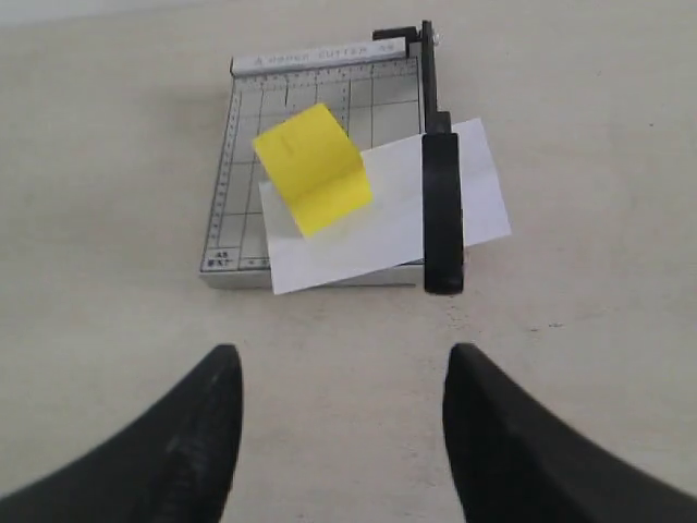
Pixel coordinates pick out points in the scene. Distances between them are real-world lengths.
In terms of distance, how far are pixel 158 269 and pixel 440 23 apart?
0.362 m

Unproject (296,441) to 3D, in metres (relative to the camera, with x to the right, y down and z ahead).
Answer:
(-0.036, 0.144, 0.382)

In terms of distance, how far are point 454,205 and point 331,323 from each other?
0.626ft

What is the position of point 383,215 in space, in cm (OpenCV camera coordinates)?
(2.8, -1.8, 40.7)

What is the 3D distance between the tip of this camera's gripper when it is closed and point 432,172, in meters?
0.171

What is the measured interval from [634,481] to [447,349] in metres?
0.328

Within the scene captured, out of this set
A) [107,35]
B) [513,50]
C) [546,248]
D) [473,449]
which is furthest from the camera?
[107,35]

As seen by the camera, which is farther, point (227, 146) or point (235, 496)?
point (227, 146)

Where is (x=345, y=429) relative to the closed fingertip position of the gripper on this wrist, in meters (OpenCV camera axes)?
(0.000, 0.103, 0.260)

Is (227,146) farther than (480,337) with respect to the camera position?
Yes

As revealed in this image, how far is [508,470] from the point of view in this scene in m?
0.082

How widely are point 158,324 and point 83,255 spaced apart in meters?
0.110

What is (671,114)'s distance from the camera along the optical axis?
0.442 m

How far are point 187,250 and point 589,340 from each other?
0.328 m

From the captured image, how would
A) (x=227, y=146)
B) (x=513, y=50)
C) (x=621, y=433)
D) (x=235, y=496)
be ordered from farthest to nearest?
1. (x=513, y=50)
2. (x=227, y=146)
3. (x=235, y=496)
4. (x=621, y=433)

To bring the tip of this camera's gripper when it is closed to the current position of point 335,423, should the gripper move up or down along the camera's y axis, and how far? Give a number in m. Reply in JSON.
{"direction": "down", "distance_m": 0.099}

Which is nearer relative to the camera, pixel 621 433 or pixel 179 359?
pixel 621 433

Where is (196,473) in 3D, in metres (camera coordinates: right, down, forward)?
(-0.024, 0.037, 0.086)

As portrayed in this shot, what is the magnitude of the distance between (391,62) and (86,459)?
0.452m

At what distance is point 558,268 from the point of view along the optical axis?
1.321ft

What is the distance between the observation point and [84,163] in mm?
544

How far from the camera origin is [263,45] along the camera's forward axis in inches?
22.73

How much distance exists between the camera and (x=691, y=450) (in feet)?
1.111

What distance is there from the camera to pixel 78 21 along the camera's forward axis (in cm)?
66.2

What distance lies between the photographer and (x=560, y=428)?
3.31 inches

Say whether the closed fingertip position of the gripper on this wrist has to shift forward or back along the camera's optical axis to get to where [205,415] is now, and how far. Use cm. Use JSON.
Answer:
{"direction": "back", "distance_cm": 3.1}

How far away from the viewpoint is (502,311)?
39.7 cm
